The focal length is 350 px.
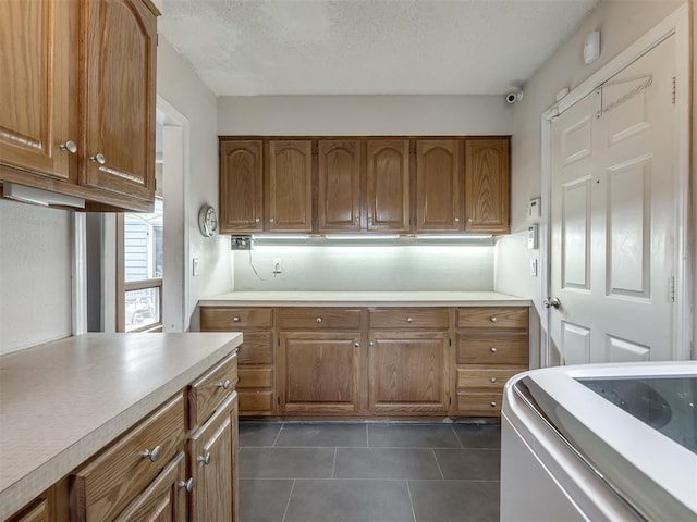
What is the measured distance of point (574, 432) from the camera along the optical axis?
0.62m

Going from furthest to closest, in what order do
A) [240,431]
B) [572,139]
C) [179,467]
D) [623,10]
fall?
[240,431] → [572,139] → [623,10] → [179,467]

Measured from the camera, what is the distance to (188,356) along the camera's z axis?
1.10 m

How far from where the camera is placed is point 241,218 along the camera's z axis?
2.82 meters

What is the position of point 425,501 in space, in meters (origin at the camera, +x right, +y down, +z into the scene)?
(0.38, 1.18, 1.72)

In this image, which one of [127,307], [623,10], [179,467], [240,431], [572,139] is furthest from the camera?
[127,307]

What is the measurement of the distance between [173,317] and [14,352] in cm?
120

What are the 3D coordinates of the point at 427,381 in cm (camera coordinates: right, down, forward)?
(56, 85, 249)

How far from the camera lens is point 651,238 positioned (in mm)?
1437

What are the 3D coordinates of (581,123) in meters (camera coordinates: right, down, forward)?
(1.28, -0.76, 1.93)

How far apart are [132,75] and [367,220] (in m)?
1.88

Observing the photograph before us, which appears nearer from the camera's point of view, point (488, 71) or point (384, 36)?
point (384, 36)

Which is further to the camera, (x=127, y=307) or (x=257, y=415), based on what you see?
(x=127, y=307)

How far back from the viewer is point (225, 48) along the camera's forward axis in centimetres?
221

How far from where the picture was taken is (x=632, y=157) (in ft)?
5.09

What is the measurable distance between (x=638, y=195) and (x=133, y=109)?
2.02 m

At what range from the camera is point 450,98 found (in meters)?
2.81

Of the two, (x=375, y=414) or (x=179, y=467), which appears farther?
(x=375, y=414)

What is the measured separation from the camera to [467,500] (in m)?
1.73

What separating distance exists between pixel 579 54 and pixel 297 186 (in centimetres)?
197

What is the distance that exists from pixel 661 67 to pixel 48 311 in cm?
250

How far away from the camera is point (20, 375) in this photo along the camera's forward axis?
2.99 feet

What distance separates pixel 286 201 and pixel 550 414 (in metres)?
2.42
